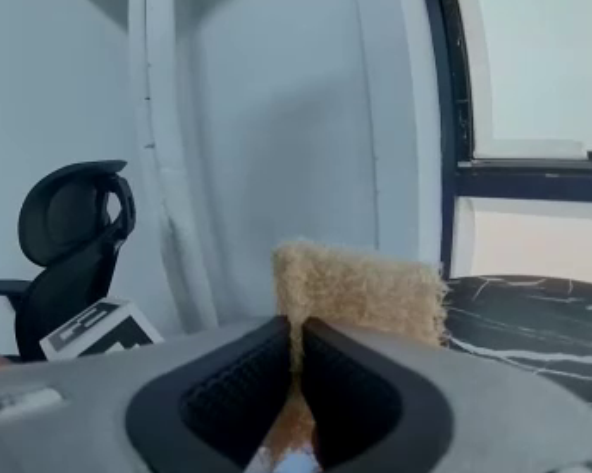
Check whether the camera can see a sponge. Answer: Yep
